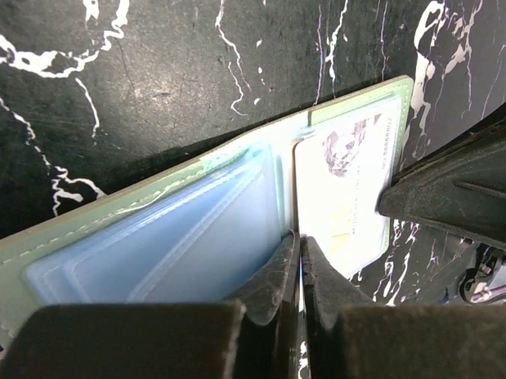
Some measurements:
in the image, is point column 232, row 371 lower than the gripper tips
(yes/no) Yes.
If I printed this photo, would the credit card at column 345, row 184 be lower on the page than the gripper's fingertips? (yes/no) No.
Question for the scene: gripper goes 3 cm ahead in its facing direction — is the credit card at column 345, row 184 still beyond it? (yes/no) No
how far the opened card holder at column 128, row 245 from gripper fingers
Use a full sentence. The distance from the fingertips to the opened card holder at column 128, row 245 is 7.0 cm.
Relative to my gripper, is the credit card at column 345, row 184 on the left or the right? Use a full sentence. Relative to the end effector, the credit card at column 345, row 184 falls on the right.
